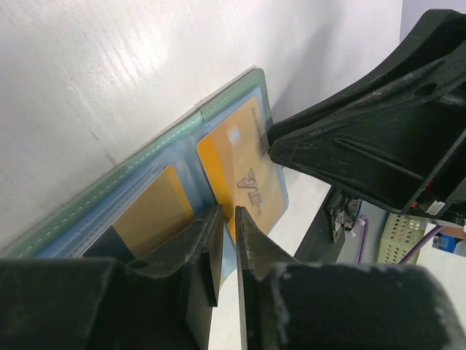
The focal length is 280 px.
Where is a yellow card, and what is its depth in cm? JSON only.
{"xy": [161, 211], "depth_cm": 11.7}
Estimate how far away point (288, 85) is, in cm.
19.6
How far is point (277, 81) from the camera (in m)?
0.183
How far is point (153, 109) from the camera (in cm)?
11.3
